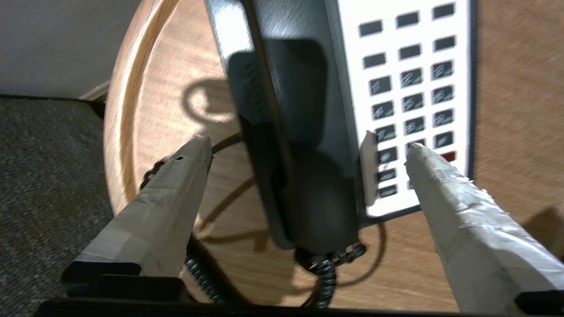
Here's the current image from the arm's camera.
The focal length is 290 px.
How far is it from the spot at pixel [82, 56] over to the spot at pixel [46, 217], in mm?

Looks like 241 millimeters.

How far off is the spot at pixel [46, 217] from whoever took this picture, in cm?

Maybe 37.5 centimeters.

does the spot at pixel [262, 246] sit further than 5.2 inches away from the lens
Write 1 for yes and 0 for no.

1

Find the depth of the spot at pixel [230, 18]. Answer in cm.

Its depth is about 14.7 centimeters.

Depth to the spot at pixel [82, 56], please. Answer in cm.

Maybe 43.6 centimeters.

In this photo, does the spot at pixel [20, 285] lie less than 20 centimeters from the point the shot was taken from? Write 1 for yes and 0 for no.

0

